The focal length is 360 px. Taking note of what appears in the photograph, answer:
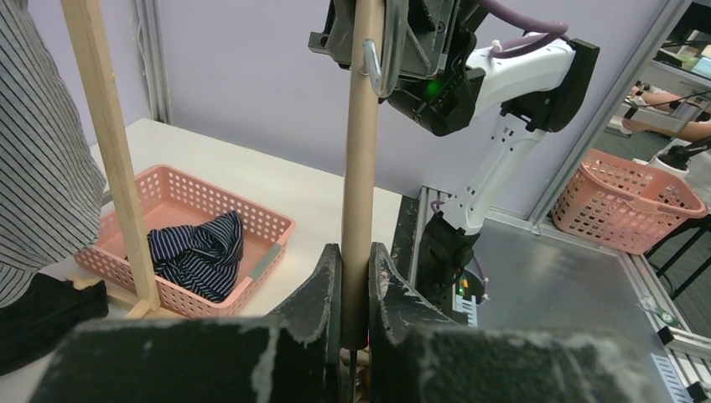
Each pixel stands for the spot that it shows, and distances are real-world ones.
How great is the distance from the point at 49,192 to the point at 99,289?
256mm

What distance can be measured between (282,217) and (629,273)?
2.663 feet

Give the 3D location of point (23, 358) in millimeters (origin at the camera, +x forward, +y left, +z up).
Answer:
(435, 409, -189)

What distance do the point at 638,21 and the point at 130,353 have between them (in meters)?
0.885

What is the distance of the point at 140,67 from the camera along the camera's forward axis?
2.906ft

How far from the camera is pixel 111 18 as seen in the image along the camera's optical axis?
77.0 cm

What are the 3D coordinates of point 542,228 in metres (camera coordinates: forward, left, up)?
(0.913, -0.460, -0.067)

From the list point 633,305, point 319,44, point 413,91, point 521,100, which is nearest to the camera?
point 319,44

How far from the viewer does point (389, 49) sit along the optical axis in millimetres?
131

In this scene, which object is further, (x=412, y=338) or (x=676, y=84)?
(x=676, y=84)

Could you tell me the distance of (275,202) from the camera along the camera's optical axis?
0.778 metres

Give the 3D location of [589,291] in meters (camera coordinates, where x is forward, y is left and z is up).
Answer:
(0.770, -0.491, -0.191)

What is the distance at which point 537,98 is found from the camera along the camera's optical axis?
0.484m

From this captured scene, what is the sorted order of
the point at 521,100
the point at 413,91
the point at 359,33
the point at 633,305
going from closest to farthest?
1. the point at 359,33
2. the point at 413,91
3. the point at 521,100
4. the point at 633,305

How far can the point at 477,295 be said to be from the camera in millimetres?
689

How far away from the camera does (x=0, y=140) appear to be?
26.0cm

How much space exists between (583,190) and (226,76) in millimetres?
901

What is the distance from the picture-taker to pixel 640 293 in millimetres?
799

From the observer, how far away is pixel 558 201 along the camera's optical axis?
924mm

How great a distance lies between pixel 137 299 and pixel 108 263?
0.215ft

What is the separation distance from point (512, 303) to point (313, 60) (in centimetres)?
66.6

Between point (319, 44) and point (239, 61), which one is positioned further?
point (239, 61)

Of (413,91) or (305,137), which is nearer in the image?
(413,91)
